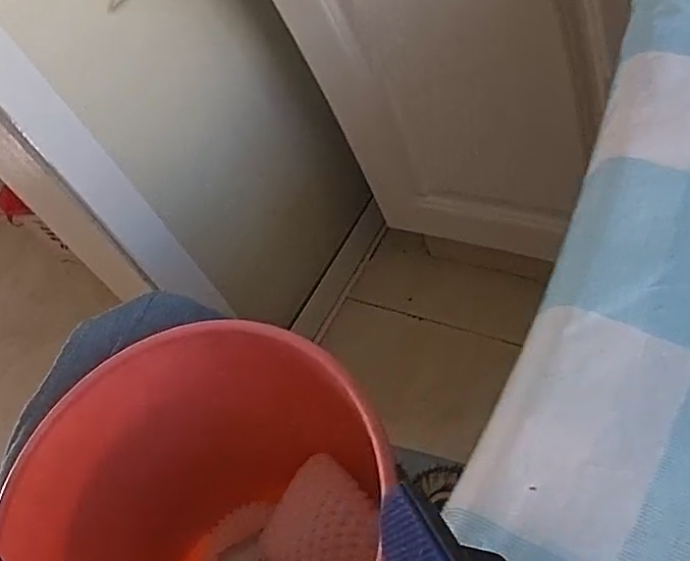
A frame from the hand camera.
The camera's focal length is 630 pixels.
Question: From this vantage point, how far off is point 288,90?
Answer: ~794mm

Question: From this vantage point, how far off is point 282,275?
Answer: ~864mm

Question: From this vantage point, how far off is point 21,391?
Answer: ~1133mm

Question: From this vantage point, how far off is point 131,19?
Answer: ~589mm

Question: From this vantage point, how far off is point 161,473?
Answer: ~365mm

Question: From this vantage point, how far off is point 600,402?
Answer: ~134mm

